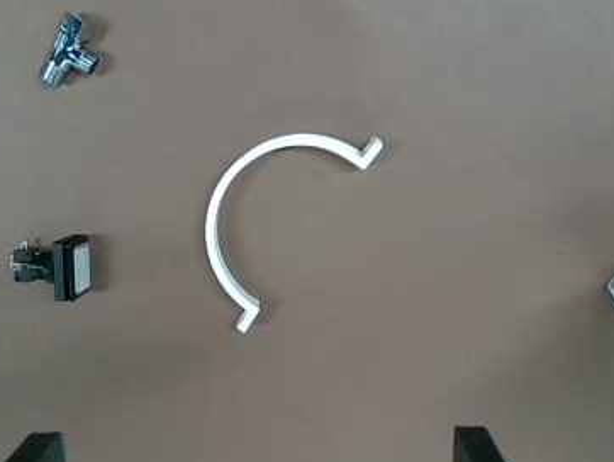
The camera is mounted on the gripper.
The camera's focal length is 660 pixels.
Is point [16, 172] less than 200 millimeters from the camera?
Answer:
No
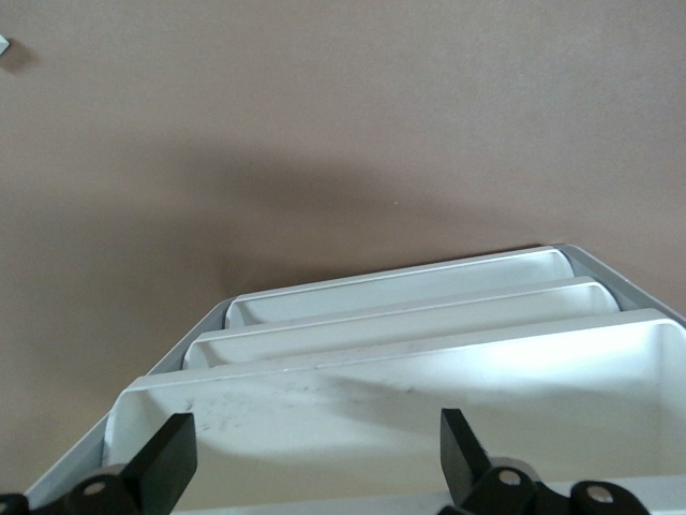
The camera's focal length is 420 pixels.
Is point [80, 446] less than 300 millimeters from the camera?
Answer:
Yes
